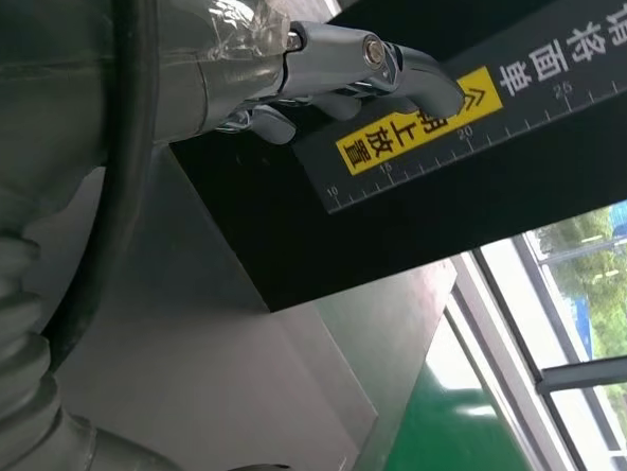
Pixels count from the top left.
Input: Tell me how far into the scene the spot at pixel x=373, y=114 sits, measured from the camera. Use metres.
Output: 0.227 m from the camera.
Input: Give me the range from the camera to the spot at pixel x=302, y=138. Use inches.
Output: The camera is 9.9 in from the spot at pixel x=302, y=138.
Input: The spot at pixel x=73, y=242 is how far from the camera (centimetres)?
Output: About 22.6 cm.
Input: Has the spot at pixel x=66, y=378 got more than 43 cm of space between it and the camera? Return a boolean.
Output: false
